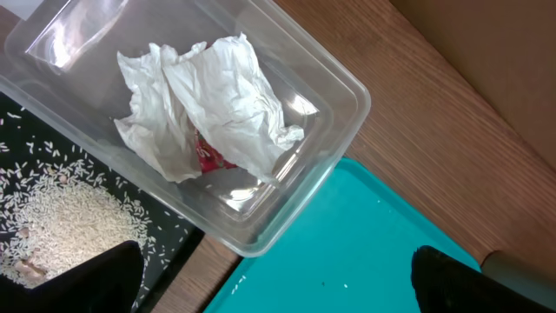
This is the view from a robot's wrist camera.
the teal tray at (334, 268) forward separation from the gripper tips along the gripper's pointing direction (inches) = 8
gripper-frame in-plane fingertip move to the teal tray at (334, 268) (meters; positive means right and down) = (+0.07, +0.21)
